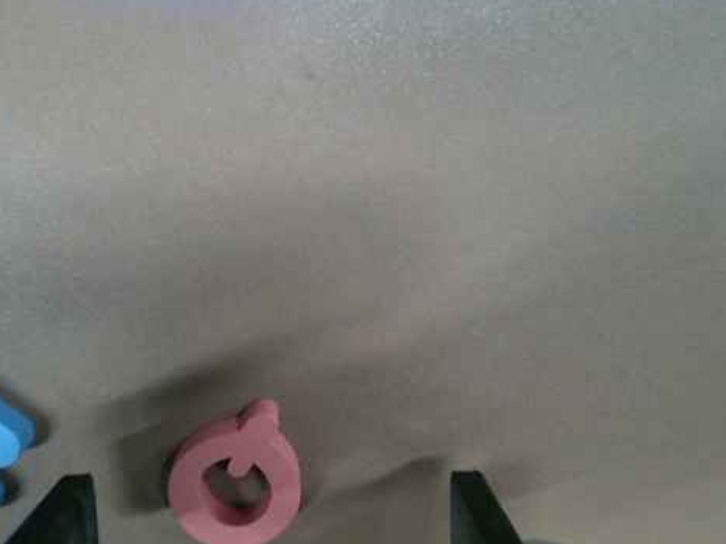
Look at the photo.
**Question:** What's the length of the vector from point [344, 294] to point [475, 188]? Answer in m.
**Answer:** 0.040

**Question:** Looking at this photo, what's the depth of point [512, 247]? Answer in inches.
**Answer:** 5.8

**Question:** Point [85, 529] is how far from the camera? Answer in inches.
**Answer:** 5.4

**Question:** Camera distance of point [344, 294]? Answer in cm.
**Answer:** 14.7

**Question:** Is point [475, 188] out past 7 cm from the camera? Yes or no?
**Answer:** Yes.

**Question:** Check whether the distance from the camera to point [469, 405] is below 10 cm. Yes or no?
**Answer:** No.

